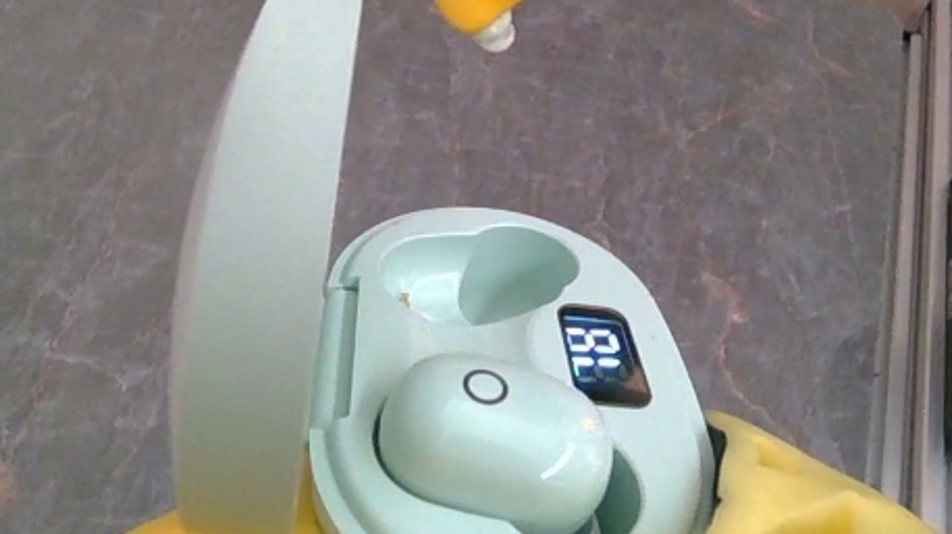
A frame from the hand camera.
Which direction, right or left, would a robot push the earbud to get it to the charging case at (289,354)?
left

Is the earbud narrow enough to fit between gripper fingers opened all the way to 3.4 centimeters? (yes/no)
Yes

